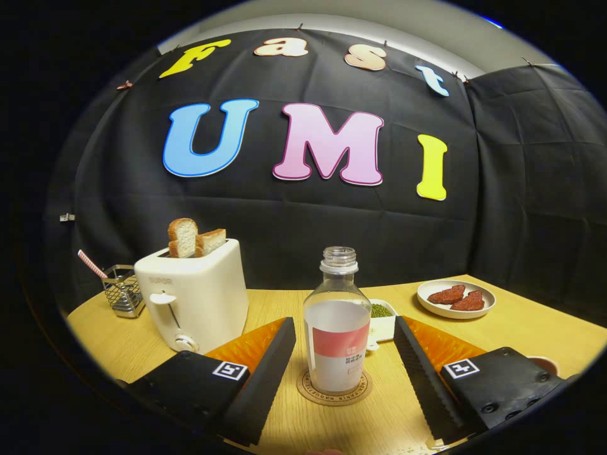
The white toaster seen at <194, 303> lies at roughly 20.2cm from the camera.
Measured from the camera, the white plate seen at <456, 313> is 27.7cm away.
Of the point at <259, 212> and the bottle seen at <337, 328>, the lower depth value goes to the bottle seen at <337, 328>.
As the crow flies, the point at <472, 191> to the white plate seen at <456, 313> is 77.2cm.
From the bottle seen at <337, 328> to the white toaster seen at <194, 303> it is 16.8cm.
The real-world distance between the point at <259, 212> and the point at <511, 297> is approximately 74.4cm.
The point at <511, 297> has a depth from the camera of 29.9cm.
